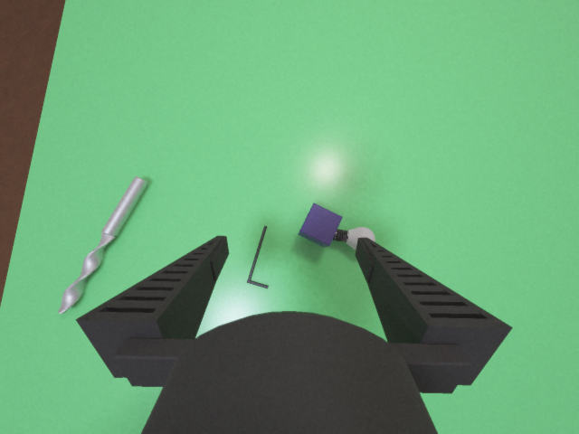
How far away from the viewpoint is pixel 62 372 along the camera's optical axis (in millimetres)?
178

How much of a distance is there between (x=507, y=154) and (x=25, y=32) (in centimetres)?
214.2

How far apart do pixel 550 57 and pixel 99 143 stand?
0.522 m

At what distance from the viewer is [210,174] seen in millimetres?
213

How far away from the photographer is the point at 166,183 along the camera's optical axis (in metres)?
0.210

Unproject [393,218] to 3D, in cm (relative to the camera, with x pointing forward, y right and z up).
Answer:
(20.9, 10.5, -0.1)

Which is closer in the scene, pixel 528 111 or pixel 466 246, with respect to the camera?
pixel 466 246

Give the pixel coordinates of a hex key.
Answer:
(255, 260)

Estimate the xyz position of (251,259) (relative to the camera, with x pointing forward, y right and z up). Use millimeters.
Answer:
(198, -37, -40)

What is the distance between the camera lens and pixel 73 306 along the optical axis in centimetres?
18.7

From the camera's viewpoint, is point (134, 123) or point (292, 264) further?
point (134, 123)

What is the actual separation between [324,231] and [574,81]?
35.5 cm

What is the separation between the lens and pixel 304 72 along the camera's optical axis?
0.780 feet

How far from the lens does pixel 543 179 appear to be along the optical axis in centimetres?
22.0

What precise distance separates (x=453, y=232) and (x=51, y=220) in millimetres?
393

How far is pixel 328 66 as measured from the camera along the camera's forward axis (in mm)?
240

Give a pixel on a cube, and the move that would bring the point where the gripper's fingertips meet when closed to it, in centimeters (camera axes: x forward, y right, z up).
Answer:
(320, 225), offset (5.5, 2.5, 0.9)

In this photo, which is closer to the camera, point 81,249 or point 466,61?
point 81,249

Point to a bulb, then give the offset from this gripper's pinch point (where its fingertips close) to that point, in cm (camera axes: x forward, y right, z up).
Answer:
(353, 236), offset (6.3, 5.5, 0.0)

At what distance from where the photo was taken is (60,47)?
23.6 centimetres
